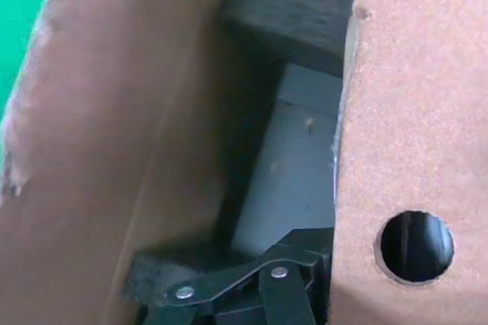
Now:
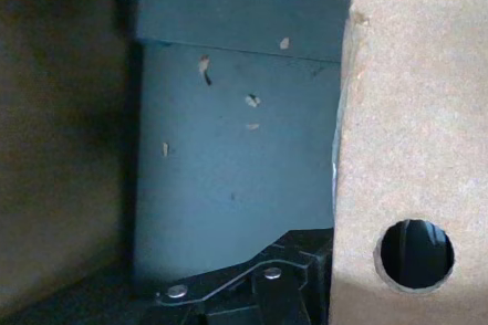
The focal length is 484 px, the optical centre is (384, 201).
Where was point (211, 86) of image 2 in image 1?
[311, 135]
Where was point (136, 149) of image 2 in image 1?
[254, 164]
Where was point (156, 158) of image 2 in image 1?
[265, 172]
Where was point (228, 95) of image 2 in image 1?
[321, 142]
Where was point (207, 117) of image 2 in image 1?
[303, 153]
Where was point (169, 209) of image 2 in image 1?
[265, 205]
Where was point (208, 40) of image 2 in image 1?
[315, 109]
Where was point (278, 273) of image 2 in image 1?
on the gripper
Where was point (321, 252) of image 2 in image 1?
on the gripper
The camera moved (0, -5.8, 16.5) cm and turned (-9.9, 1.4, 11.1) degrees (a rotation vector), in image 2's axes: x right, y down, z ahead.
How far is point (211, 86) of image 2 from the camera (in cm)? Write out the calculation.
Match in image 1: (311, 135)
Lens distortion: small
Corrected for the turn = (311, 135) rotated by (9.9, -1.4, -11.1) degrees = (276, 64)
Disparity in x = 276 - 211 = 65 px
Pixels from centre = 276 - 384 = -108 px
Depth = (focal length × move right - pixels from centre × move ahead) / disparity = (484 × 0 - (-108) × 16.5) / 65 = (0 - (-1782)) / 65 = 1782 / 65 = 27.4 cm
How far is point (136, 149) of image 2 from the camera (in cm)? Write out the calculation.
Match in image 1: (254, 164)
Lens distortion: small
Corrected for the turn = (254, 164) rotated by (9.9, -1.4, -11.1) degrees = (225, 106)
Disparity in x = 225 - 136 = 89 px
Pixels from centre = 225 - 384 = -159 px
Depth = (focal length × move right - pixels from centre × move ahead) / disparity = (484 × 0 - (-159) × 16.5) / 89 = (0 - (-2623.5)) / 89 = 2623.5 / 89 = 29.5 cm
